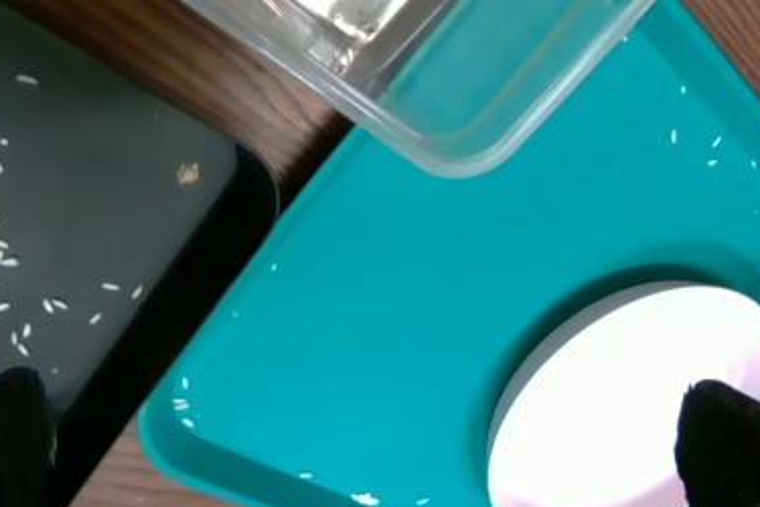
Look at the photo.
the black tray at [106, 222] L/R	left
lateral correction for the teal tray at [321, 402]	left
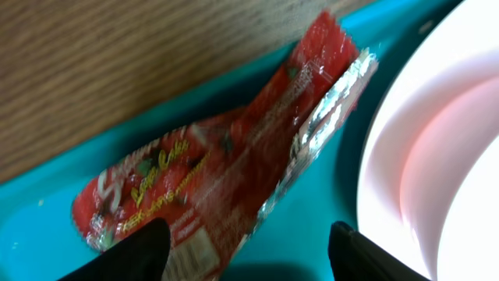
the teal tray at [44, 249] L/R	left
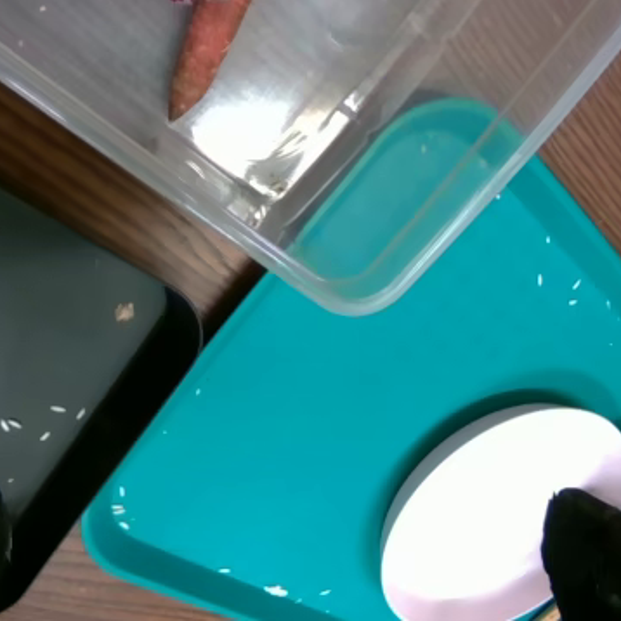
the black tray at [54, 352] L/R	left
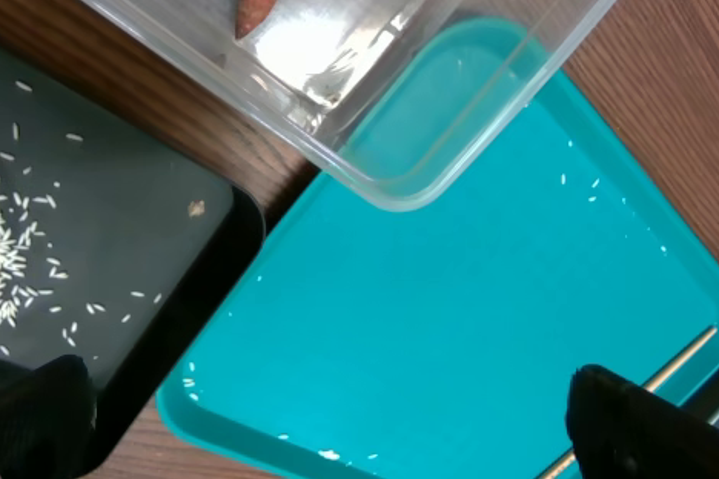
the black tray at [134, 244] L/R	left
